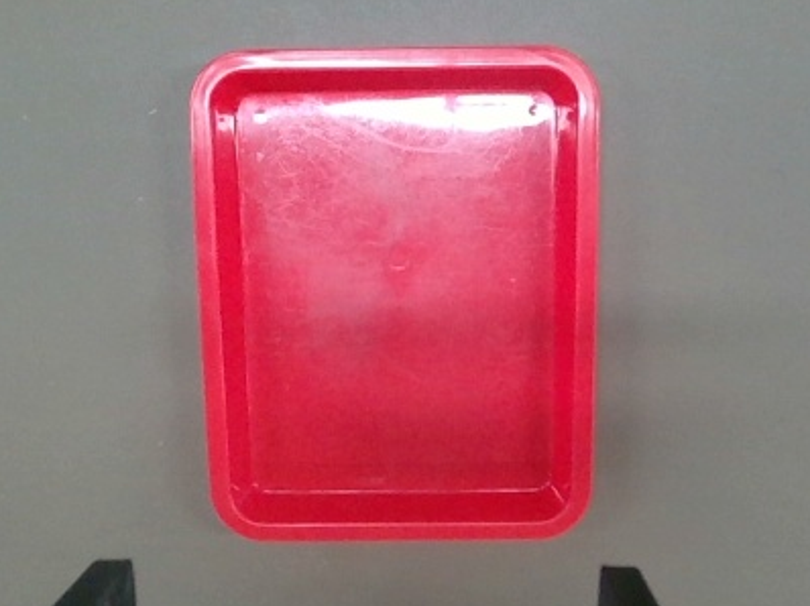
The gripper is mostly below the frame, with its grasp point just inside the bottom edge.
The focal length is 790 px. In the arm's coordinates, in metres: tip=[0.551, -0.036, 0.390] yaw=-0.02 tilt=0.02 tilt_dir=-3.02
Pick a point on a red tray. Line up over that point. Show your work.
Red tray: at (395, 295)
Going straight down, the gripper lands at: (415, 315)
Offset right in the image ≈ -0.014 m
Offset up in the image ≈ 0.014 m
Image right, in the arm's axes = (cos(yaw), sin(yaw)) = (cos(-0.02), sin(-0.02)) = (1.000, -0.020)
Image up, in the arm's axes = (-sin(yaw), cos(yaw)) = (0.020, 1.000)
Move = offset right · image right + offset up · image up = -0.014 · (1.000, -0.020) + 0.014 · (0.020, 1.000) = (-0.014, 0.014) m
New position = tip + move = (0.551, -0.036) + (-0.014, 0.014) = (0.537, -0.022) m
Distance to move = √((-0.014)² + 0.014²) = 0.01980 m
Lined up already (within 0.02 m)? 0.01980 < 0.02, so yes
